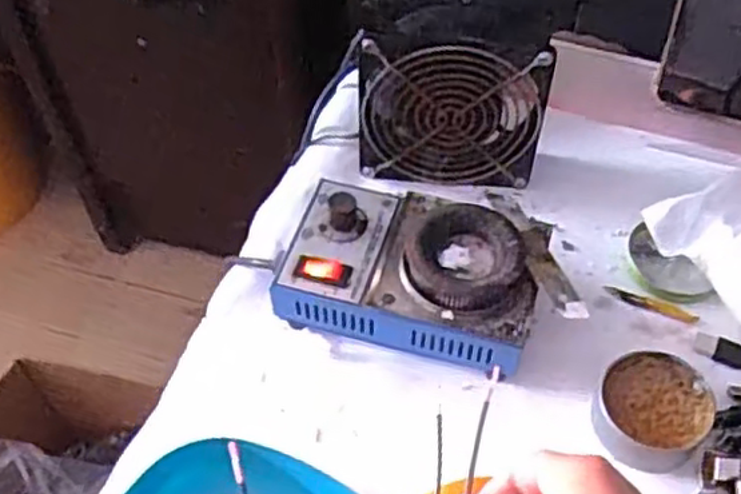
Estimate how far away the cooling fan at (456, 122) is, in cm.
54.2
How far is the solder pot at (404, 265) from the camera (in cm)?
50.0
